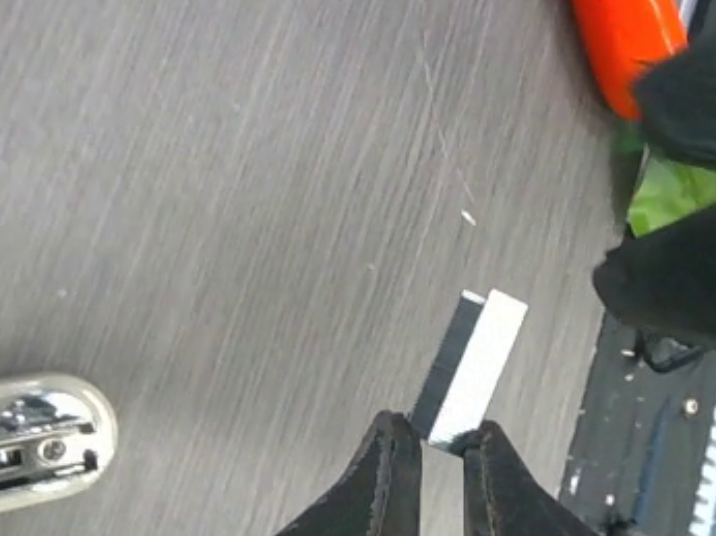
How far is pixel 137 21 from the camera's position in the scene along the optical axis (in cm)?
27.1

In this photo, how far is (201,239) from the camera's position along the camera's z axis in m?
0.278

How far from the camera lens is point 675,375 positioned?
1.359 feet

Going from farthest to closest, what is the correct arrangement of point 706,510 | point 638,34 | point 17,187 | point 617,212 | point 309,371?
1. point 706,510
2. point 617,212
3. point 638,34
4. point 309,371
5. point 17,187

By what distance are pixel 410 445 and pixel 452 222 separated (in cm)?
22.3

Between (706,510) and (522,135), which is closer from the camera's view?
(522,135)

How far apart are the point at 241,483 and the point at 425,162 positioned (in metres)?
0.144

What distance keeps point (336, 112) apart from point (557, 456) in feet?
0.605

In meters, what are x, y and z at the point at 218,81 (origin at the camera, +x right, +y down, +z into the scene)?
(-0.046, -0.062, 0.284)

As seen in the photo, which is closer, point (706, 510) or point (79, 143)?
point (79, 143)

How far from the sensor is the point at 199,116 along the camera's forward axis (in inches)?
11.04

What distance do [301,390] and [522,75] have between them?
0.576ft

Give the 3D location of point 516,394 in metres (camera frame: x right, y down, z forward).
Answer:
(0.070, 0.056, 0.353)

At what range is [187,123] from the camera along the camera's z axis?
27.7cm

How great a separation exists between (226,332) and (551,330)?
159 mm

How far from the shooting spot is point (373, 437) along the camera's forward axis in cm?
12.4

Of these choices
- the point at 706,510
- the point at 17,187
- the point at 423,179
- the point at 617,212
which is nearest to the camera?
the point at 17,187

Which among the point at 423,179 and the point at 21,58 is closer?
the point at 21,58

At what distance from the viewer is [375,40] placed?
0.321 metres

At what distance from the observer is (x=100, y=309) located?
10.18 inches

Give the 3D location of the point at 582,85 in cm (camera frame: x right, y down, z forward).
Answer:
(10.8, -8.7, 38.8)

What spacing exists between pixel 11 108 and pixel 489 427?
0.183 meters

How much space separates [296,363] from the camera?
0.295 meters
